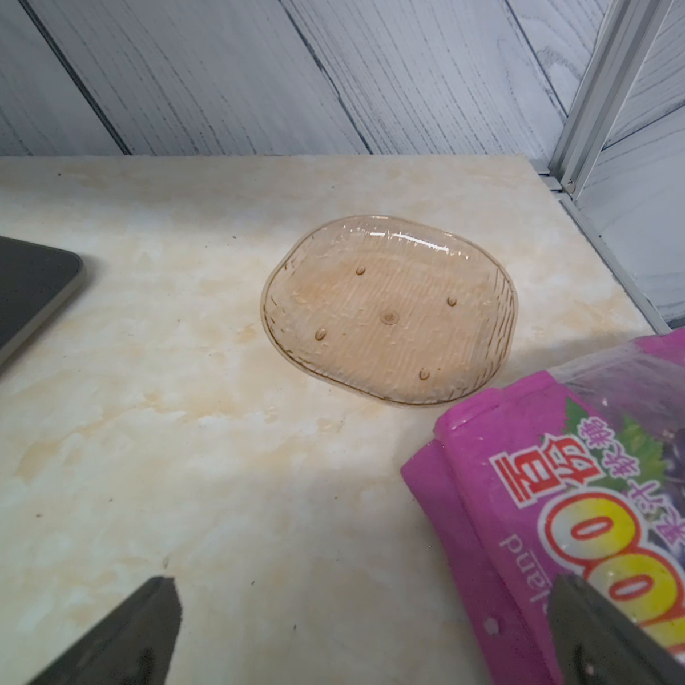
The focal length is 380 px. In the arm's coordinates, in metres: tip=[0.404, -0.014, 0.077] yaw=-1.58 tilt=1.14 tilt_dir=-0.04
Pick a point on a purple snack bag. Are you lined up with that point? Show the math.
Purple snack bag: at (656, 505)
Where the gripper would land, going straight down: (359, 613)
Error right in the image ≈ 0.088 m
Error up in the image ≈ 0.022 m
Image right, in the arm's axes = (cos(yaw), sin(yaw)) = (cos(-1.58), sin(-1.58)) = (-0.009, -1.000)
Image up, in the arm's axes = (-sin(yaw), cos(yaw)) = (1.000, -0.009)
Move = error right × image right + error up × image up = 0.088 × (-0.009, -1.000) + 0.022 × (1.000, -0.009) = (0.021, -0.088) m
Goal = tip + move = (0.404, -0.014) + (0.021, -0.088) = (0.425, -0.102) m
Length of the move = √(0.021² + (-0.088)²) = 0.090 m
Lined up (within 0.02 m)? 0.090 ≥ 0.02, so no
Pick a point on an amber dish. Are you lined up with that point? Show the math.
Amber dish: at (390, 309)
Where the gripper would land, going straight down: (359, 613)
Error right in the image ≈ 0.016 m
Error up in the image ≈ 0.147 m
Image right, in the arm's axes = (cos(yaw), sin(yaw)) = (cos(-1.58), sin(-1.58)) = (-0.009, -1.000)
Image up, in the arm's axes = (-sin(yaw), cos(yaw)) = (1.000, -0.009)
Move = error right × image right + error up × image up = 0.016 × (-0.009, -1.000) + 0.147 × (1.000, -0.009) = (0.147, -0.017) m
Goal = tip + move = (0.404, -0.014) + (0.147, -0.017) = (0.551, -0.031) m
Length of the move = √(0.147² + (-0.017)²) = 0.148 m
Lined up (within 0.02 m)? 0.148 ≥ 0.02, so no
